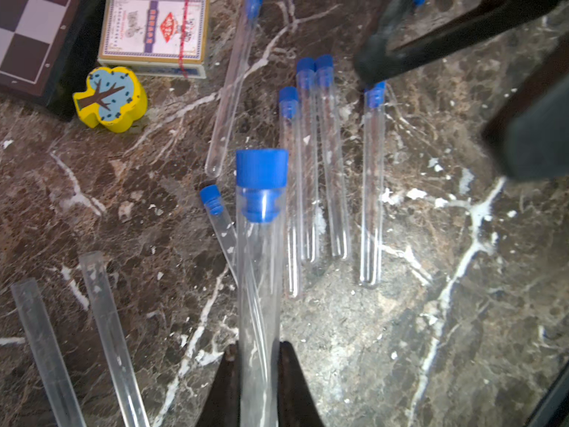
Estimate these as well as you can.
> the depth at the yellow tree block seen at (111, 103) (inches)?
8.0in
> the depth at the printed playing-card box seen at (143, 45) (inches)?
8.1in
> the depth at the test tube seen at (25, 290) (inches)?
7.8in
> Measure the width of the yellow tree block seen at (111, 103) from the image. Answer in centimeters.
5.6cm
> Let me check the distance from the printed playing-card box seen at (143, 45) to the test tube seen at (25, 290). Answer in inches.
8.3in
